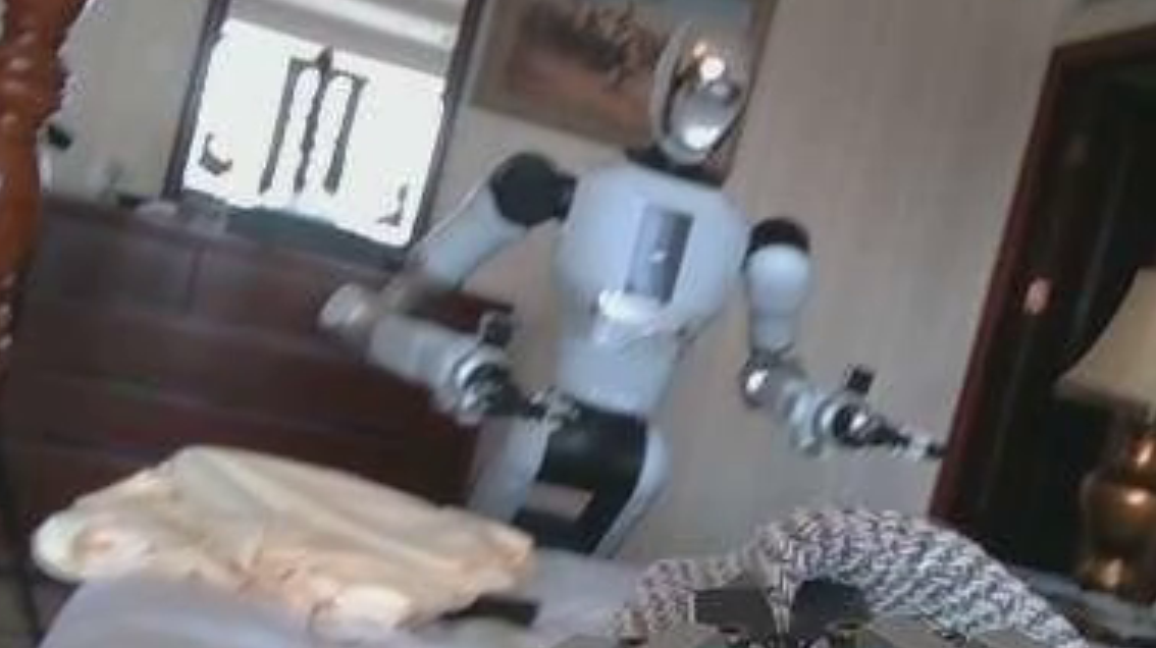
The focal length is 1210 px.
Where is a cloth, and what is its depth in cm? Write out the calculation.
Pixel: (347, 551)
Edges: (81, 499), (496, 590)
Size in the image = √((496 − 81)² + (590 − 499)²) = 425 px
Physical size ≈ 46.4 cm
Depth = focal length × physical size / size in the image = 1210 × 46.4 / 425 = 132.1 cm
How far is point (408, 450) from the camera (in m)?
3.102
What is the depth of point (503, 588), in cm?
134.9
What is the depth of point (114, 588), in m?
1.146
